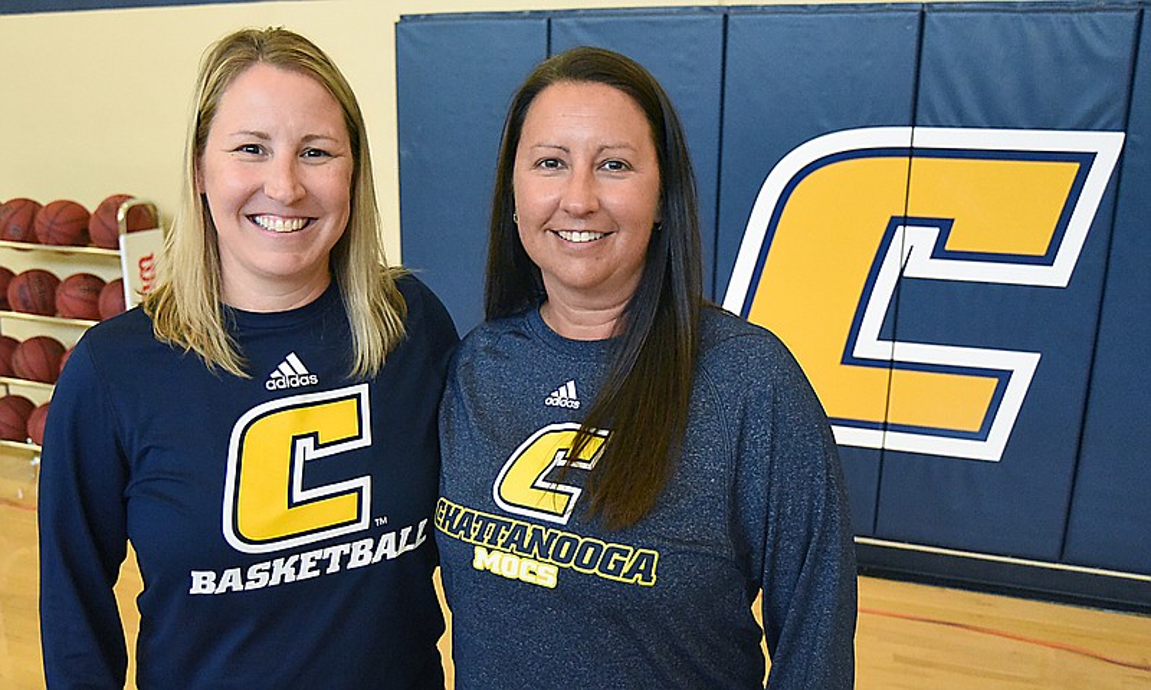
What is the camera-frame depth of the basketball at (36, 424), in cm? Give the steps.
Edges: (45, 402), (37, 446)
Real span across the view ≈ 21.9 cm
Span in the image = √((45 − 37)² + (446 − 402)²) = 45 px
Focal length ≈ 900 px
Depth = focal length × real span ÷ span in the image = 900 × 21.9 ÷ 45 = 438.0 cm
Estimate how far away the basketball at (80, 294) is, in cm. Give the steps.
Edges: (55, 296), (99, 296)
Real span across the view ≈ 22.0 cm
Span in the image = 99 − 55 = 44 px
Depth = focal length × real span ÷ span in the image = 900 × 22.0 ÷ 44 = 450.0 cm
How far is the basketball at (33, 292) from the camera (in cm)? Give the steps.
Edges: (6, 292), (56, 292)
Real span across the view ≈ 25.2 cm
Span in the image = 56 − 6 = 50 px
Depth = focal length × real span ÷ span in the image = 900 × 25.2 ÷ 50 = 453.6 cm
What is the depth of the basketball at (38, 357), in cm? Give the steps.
Edges: (11, 360), (63, 360)
Real span across the view ≈ 25.8 cm
Span in the image = 63 − 11 = 52 px
Depth = focal length × real span ÷ span in the image = 900 × 25.8 ÷ 52 = 446.5 cm
